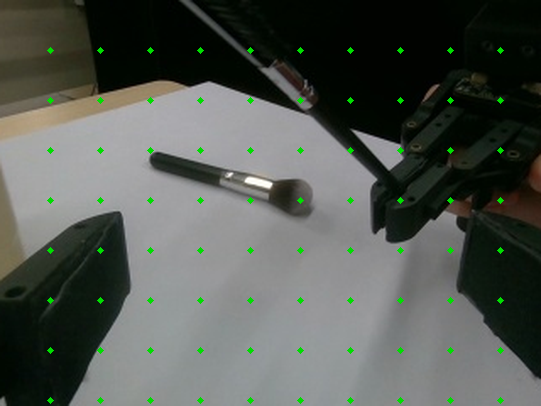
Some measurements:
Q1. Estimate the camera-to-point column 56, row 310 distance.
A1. 6.1 centimetres

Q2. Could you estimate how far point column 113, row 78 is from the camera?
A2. 132.9 centimetres

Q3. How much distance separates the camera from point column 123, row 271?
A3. 8.9 centimetres

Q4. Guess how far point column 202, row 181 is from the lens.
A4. 35.9 centimetres

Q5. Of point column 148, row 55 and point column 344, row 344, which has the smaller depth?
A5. Point column 344, row 344

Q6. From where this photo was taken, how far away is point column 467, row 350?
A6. 24.4 centimetres

